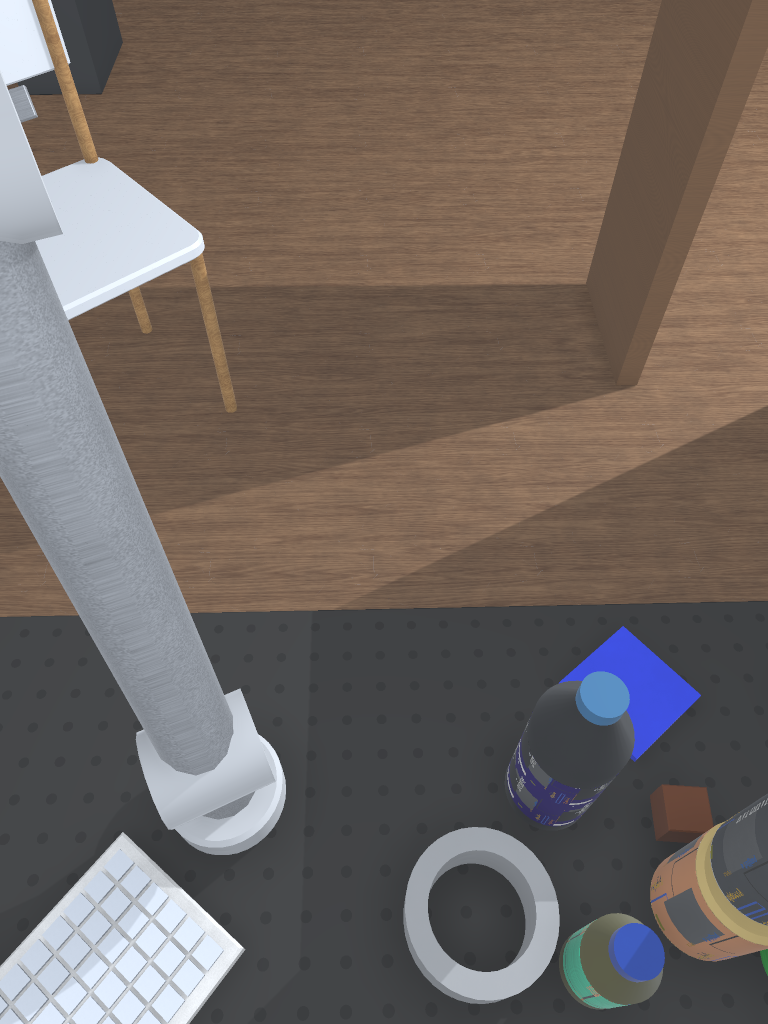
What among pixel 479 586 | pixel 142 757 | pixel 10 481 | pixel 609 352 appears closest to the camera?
pixel 10 481

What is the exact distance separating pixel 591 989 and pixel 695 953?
0.337ft

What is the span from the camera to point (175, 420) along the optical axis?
1.764 m

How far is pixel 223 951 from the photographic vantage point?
535mm

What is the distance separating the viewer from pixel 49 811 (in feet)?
1.981

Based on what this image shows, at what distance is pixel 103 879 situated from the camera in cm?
55.9

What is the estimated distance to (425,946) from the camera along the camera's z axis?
50.7 centimetres

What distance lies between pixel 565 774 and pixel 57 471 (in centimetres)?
36.1

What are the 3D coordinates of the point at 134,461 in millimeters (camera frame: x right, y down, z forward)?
(-567, -115, 1690)

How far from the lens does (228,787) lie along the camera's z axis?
50.4 centimetres

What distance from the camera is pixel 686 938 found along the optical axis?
20.54 inches

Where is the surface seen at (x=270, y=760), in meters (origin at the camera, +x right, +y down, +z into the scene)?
(-0.091, 0.198, 0.594)

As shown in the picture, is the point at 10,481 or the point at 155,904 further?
the point at 155,904

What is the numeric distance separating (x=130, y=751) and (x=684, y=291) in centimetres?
194.0

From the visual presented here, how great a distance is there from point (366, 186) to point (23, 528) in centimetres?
149.4

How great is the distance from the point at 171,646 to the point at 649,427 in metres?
1.554

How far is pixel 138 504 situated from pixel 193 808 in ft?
0.787

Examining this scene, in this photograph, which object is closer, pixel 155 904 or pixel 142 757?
pixel 142 757

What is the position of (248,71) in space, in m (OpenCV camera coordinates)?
(-0.511, -1.662, 2.805)

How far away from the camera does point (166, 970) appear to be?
525 millimetres

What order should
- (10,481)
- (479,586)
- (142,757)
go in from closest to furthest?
(10,481) < (142,757) < (479,586)

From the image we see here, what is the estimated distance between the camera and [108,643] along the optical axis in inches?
15.95
